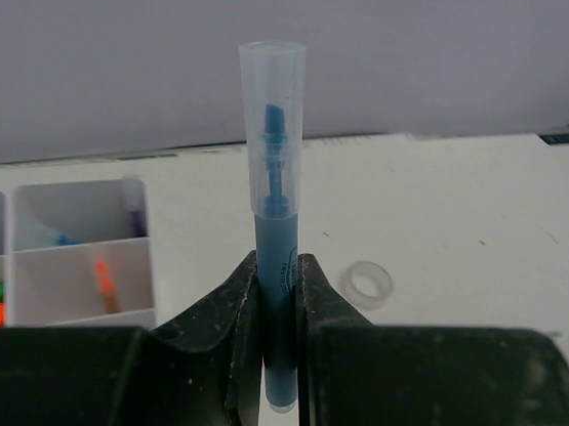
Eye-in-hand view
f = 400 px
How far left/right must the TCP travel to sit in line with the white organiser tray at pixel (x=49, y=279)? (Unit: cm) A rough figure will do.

Roughly 18 cm left for the white organiser tray at pixel (x=49, y=279).

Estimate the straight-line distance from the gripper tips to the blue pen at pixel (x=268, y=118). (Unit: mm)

About 70 mm straight-line.

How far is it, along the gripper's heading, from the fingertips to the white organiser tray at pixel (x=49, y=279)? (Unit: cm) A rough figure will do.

The white organiser tray at pixel (x=49, y=279): 7 cm.

